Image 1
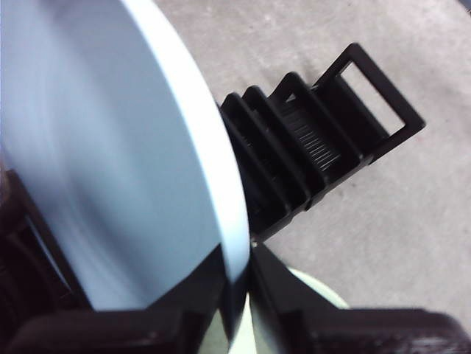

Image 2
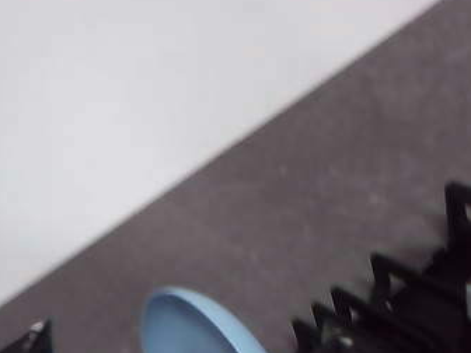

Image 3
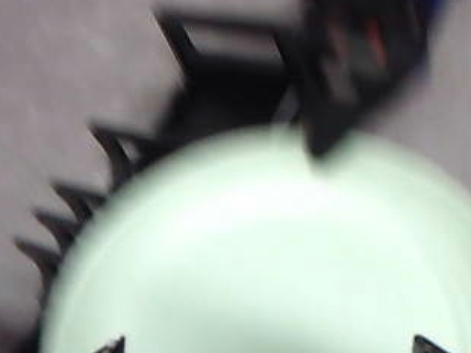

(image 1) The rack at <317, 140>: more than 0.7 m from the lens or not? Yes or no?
no
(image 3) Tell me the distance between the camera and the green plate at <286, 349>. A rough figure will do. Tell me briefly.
I'd say 0.32 m.
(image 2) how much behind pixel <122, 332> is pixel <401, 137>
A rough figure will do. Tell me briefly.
Just about 0.13 m.
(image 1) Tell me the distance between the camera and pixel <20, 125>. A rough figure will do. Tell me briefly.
Approximately 0.18 m.
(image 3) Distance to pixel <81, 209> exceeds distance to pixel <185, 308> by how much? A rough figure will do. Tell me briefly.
0.11 m more distance.
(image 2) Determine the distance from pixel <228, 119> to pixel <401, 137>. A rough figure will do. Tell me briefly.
Close to 0.24 m.
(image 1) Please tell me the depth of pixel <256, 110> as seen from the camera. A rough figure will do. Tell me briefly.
0.28 m.
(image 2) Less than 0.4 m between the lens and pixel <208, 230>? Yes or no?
no
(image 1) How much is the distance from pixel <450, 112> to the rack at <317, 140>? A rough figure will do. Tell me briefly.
approx 0.34 m
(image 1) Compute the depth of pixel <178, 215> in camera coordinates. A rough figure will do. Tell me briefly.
That's 0.14 m.
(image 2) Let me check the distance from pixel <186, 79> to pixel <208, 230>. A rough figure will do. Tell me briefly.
roughly 0.21 m
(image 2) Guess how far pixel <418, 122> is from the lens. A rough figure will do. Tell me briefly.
Roughly 0.84 m.
